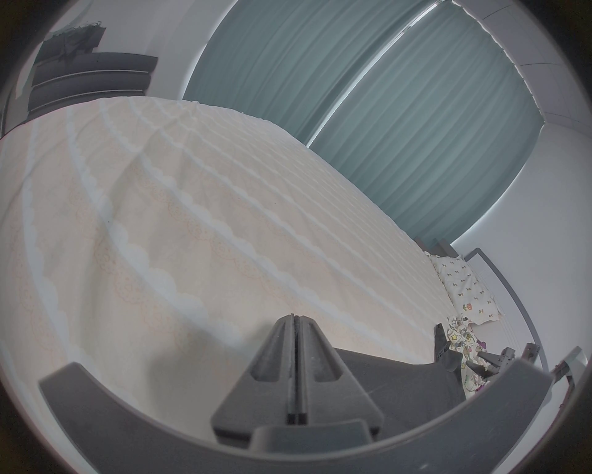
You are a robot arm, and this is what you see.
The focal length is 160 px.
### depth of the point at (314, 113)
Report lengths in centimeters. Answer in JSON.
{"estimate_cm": 111.4}

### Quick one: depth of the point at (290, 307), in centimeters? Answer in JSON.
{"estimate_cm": 14.4}

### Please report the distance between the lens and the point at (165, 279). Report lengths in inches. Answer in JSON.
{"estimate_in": 3.7}

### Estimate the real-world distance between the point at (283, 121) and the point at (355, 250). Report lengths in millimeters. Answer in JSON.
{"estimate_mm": 1381}

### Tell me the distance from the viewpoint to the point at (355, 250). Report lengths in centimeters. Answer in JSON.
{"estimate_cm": 31.5}

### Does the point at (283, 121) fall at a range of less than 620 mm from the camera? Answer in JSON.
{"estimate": false}

